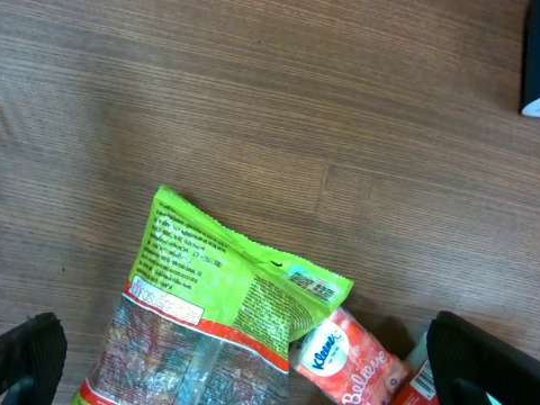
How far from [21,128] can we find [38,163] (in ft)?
0.085

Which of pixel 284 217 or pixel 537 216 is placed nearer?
pixel 284 217

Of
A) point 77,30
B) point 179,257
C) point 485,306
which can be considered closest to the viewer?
point 179,257

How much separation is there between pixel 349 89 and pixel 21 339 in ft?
0.873

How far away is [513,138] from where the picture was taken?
31.6cm

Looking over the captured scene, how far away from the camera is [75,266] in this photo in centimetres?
23.9

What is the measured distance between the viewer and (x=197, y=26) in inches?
10.29

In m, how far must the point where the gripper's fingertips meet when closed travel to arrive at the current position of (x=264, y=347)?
0.136

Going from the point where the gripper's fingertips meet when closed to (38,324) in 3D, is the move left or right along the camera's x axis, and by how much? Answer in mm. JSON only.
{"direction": "left", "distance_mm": 48}

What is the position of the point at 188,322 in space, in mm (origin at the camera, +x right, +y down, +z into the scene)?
(-50, 73, 221)

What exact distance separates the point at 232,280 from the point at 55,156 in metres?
0.146

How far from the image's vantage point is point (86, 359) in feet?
0.785

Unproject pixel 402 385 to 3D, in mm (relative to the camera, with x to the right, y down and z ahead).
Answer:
(91, 126, 255)

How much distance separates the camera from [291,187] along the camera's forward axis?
0.897 ft

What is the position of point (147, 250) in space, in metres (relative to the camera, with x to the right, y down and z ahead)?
(-0.076, 0.030, 0.224)

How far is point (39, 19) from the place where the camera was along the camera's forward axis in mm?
238

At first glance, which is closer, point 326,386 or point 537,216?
point 326,386

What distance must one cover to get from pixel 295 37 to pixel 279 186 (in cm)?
11.3

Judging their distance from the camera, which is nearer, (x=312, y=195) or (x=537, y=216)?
(x=312, y=195)

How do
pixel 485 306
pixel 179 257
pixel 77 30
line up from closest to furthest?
pixel 179 257
pixel 77 30
pixel 485 306

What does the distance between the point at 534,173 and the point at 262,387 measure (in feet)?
0.929

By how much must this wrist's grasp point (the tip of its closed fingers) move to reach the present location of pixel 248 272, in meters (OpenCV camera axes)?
(-0.007, 0.009, 0.127)

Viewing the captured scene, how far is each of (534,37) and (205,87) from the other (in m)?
0.271

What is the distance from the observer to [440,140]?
0.301 metres

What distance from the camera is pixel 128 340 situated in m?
0.225

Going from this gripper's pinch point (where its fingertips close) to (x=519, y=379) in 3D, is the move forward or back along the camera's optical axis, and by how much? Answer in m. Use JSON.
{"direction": "back", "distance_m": 0.028}

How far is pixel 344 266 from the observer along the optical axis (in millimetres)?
281
